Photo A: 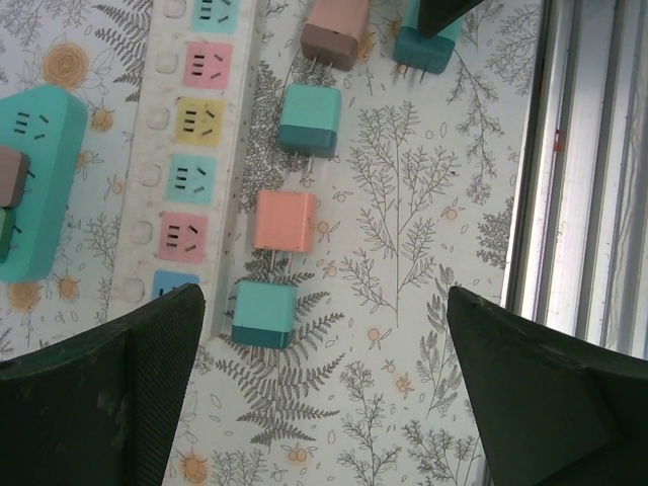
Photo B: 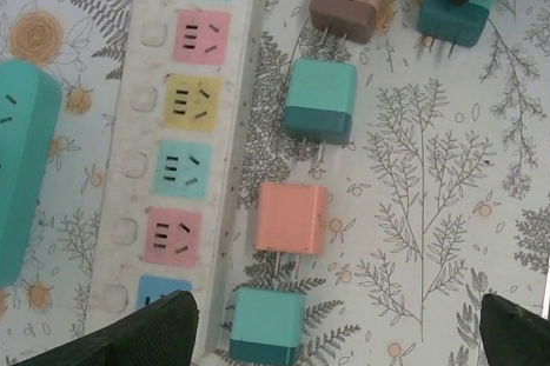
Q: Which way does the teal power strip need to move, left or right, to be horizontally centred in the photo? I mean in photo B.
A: right
